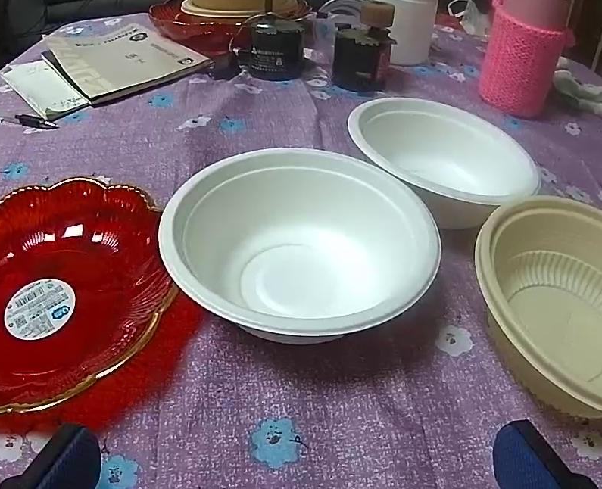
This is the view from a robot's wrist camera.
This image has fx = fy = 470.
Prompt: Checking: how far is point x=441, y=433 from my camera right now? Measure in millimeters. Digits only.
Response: 187

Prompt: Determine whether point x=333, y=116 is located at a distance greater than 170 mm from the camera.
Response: yes

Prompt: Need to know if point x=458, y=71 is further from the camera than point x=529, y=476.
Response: yes

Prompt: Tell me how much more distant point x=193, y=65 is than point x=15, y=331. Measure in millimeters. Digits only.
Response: 252

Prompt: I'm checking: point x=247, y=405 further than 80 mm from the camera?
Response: yes

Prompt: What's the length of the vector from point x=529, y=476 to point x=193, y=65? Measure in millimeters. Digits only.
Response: 474

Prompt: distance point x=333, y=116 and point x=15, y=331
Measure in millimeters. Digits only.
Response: 302

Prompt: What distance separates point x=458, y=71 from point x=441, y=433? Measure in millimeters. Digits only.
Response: 470

